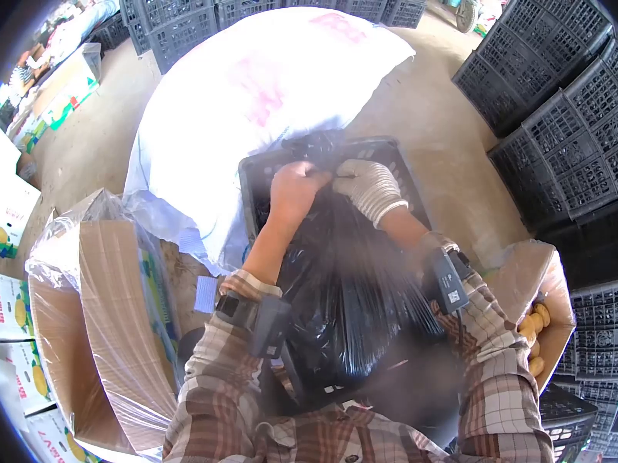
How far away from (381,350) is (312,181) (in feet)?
0.948

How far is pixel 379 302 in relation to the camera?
345 millimetres

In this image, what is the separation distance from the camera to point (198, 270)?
64.9cm

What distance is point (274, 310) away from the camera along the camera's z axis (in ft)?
0.769

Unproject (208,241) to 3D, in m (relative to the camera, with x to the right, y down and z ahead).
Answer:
(-0.227, 0.021, 0.502)

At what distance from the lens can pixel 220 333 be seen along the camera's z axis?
23.3 cm

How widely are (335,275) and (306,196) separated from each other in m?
0.133

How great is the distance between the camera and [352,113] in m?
0.647

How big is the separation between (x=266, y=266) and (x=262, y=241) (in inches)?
1.25

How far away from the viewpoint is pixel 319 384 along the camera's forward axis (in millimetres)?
359

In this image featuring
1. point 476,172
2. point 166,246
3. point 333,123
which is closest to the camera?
point 333,123

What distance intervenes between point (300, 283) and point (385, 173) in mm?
226

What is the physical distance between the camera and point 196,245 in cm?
64.0

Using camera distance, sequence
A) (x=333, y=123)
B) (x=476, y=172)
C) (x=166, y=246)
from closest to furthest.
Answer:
(x=333, y=123) → (x=166, y=246) → (x=476, y=172)

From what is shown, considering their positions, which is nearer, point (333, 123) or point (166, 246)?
point (333, 123)

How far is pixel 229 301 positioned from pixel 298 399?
8.65 inches

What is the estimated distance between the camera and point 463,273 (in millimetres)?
234

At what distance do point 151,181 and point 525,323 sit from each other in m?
1.071

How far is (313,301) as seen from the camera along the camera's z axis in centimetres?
36.7

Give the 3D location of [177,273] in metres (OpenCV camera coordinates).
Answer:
(-0.402, 0.121, 0.638)

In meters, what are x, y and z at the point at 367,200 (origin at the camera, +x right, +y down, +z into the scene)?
(0.076, -0.040, 0.300)
